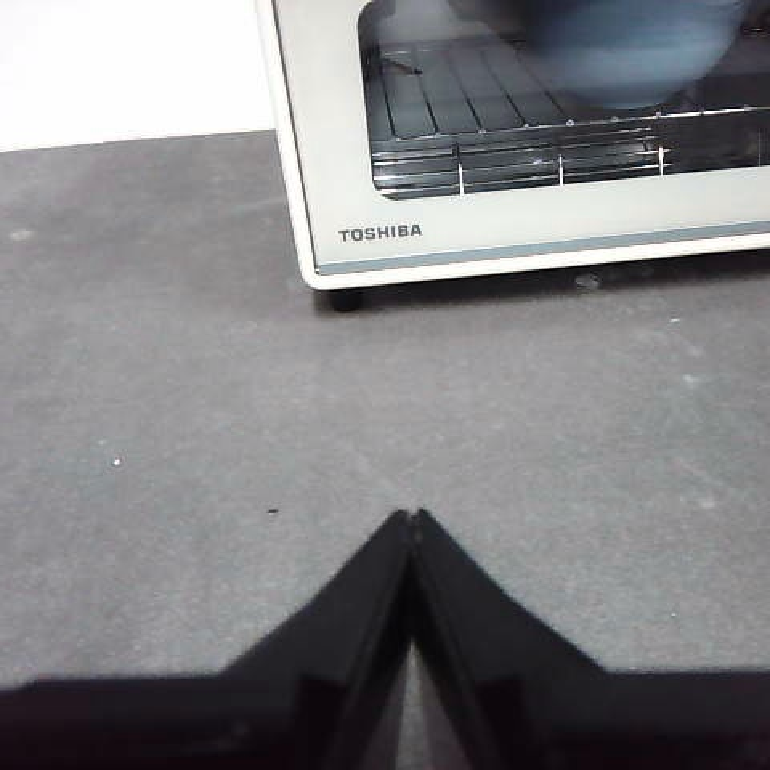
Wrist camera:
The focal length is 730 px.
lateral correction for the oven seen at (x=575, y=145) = Right 7.8 cm.
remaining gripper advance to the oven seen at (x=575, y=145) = 26.5 cm.
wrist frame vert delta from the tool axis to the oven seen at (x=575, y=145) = Up 5.7 cm.
